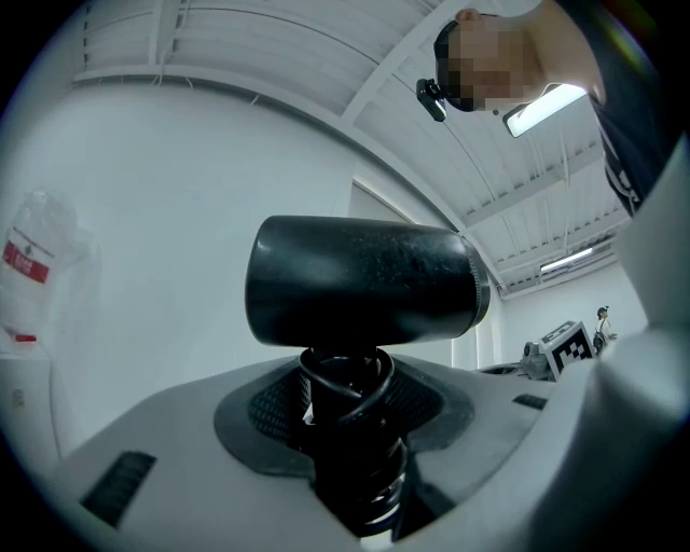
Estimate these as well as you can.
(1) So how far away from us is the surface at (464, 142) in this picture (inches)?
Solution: Roughly 43.7 in from the viewpoint.
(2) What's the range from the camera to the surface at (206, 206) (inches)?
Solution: Depth: 20.0 in.
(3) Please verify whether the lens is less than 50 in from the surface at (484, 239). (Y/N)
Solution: N
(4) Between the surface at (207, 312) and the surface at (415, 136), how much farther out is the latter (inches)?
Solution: 29.6 in more distance.
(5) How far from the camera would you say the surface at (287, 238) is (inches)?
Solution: Depth: 3.3 in.
